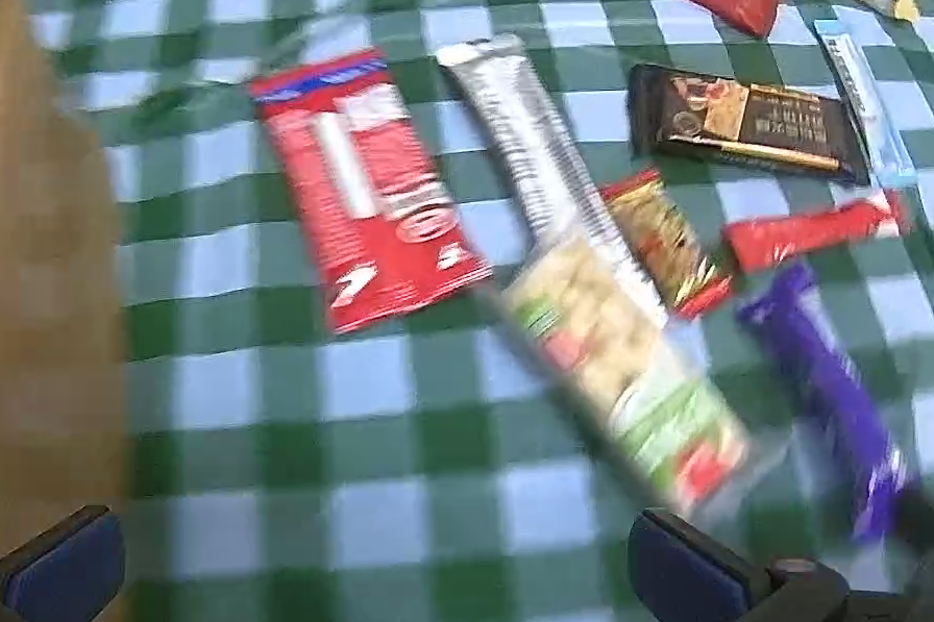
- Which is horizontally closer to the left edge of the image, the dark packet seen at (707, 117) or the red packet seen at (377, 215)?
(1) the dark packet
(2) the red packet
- 2
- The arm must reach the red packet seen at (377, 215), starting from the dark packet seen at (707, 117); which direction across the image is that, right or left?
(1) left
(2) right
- 1
